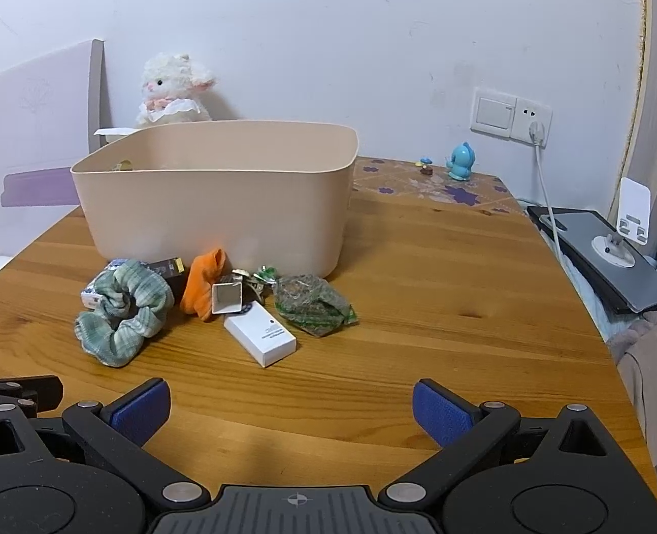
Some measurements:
Let me know the depth of the green plaid scrunchie seen at column 124, row 316. (Unit: centimeters) No need to be exact.
Answer: about 30 centimeters
distance the green plaid scrunchie seen at column 124, row 316 and the orange cloth seen at column 203, row 283
(Unit: centimeters) No need to be exact.
Answer: about 8 centimeters
What's the depth of the small dark open box seen at column 228, row 297 in this frame? (Unit: centimeters) No need to be exact.
Answer: about 30 centimeters
Checking: how far is the small blue figurine seen at column 460, row 161 from the white box seen at column 260, row 333? (Unit: centimeters) No need to be exact.
Answer: about 54 centimeters
How far do you reckon the small dark open box seen at column 228, row 297 is from the green crinkly packet seen at column 312, row 306? (Unit: centimeters) No need to be exact.
Answer: about 7 centimeters
